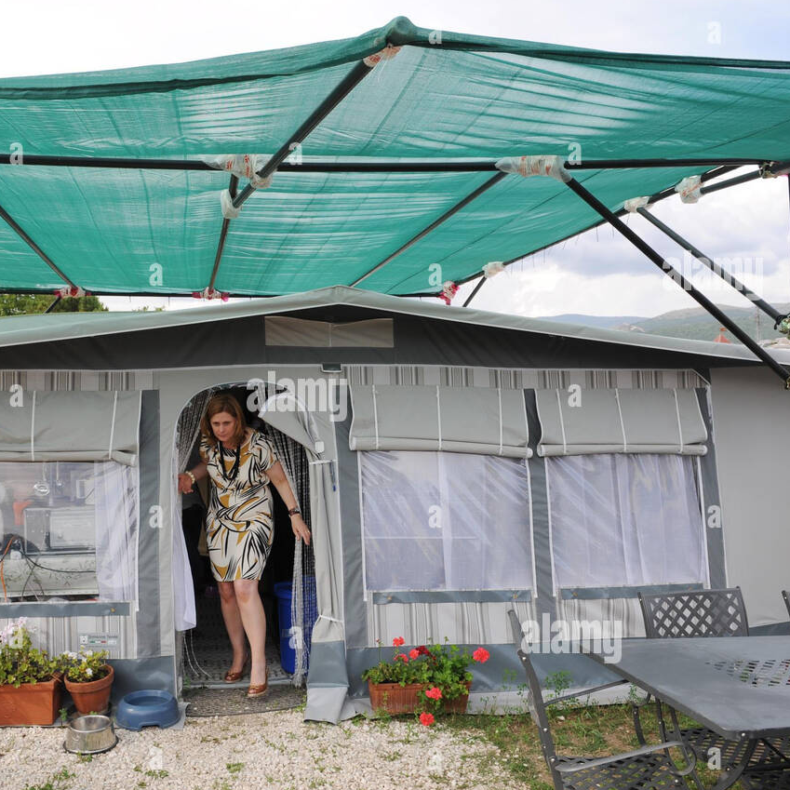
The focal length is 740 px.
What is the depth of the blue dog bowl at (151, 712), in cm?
381.8
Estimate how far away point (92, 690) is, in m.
3.87
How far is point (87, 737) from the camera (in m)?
3.58
